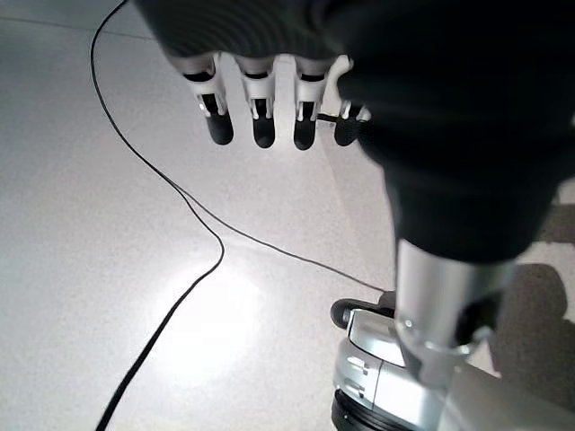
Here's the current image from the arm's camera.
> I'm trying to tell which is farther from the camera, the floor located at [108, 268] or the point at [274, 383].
The floor located at [108, 268].
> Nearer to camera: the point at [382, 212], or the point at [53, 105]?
The point at [382, 212].
